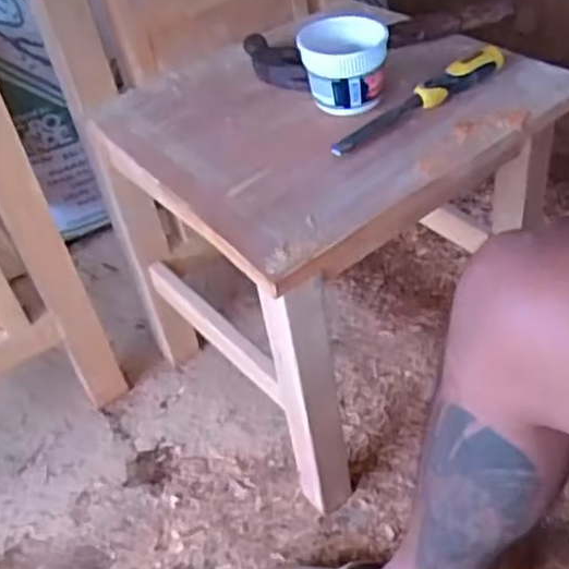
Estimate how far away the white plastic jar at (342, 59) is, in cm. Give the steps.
Edge pixels: (342, 15), (342, 116)
Physical size: about 10.9 cm
Apparent size = 116 - 15 = 101 px
Focal length: about 740 px
Distance from the camera = focal length * physical size / apparent size = 740 * 10.9 / 101 = 79.9 cm
